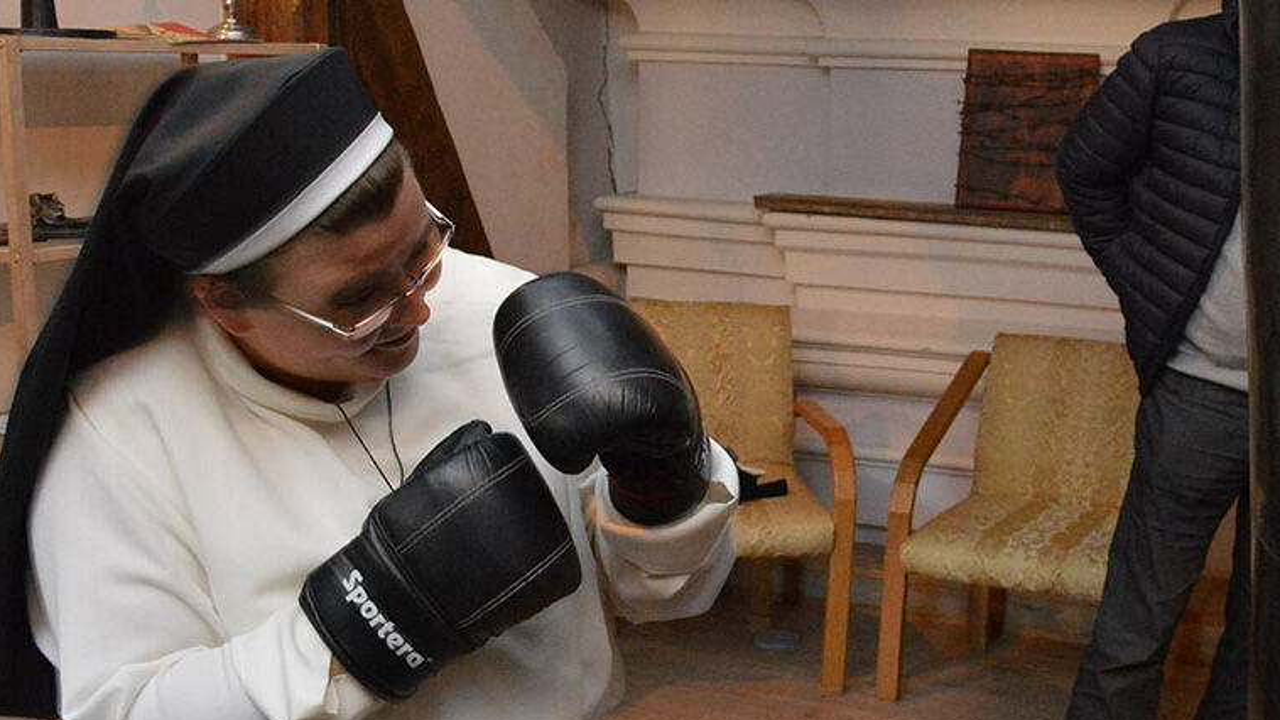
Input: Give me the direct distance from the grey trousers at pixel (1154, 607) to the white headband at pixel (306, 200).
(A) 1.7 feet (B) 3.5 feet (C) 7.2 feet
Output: C
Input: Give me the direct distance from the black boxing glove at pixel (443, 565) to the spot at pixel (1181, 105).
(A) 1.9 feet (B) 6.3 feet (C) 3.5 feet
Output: B
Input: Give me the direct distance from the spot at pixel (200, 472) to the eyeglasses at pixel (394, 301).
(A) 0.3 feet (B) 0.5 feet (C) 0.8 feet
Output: C
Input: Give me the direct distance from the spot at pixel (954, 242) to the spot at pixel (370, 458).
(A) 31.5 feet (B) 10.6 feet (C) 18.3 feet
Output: B
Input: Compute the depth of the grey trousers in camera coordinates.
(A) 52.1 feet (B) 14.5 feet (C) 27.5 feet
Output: B
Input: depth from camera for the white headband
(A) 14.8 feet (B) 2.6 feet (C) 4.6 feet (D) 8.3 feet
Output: D
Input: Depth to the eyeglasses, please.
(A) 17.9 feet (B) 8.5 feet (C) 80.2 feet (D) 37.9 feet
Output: B
